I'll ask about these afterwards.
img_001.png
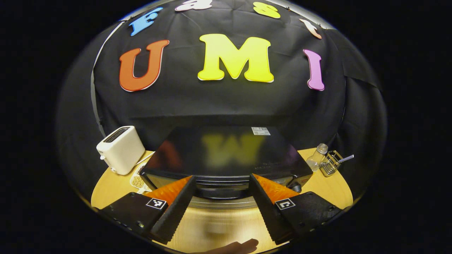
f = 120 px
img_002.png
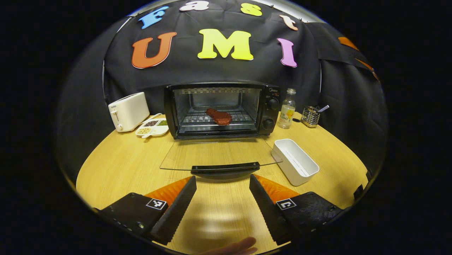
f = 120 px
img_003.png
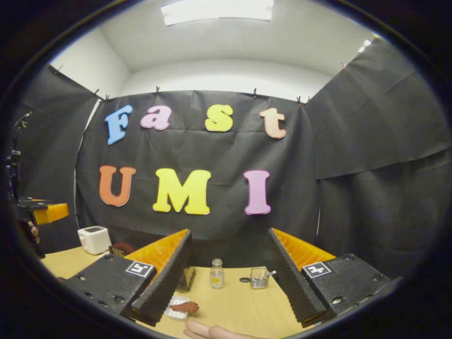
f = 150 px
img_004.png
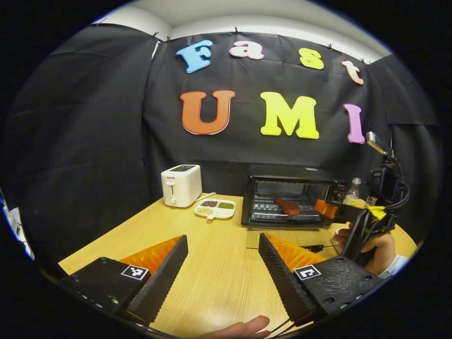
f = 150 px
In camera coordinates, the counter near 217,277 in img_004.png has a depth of 9.4 in.
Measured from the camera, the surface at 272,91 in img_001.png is 17.3 in away.
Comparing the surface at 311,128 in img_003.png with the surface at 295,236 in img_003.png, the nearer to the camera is the surface at 295,236 in img_003.png.
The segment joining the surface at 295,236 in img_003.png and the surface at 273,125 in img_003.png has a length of 35.6 in.
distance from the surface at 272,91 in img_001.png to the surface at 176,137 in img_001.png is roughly 17.0 in
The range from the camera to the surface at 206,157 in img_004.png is 30.3 in.
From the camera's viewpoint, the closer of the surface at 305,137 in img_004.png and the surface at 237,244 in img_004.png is the surface at 237,244 in img_004.png.
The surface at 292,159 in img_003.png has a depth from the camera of 38.8 in.
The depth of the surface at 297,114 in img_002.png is 23.9 in.
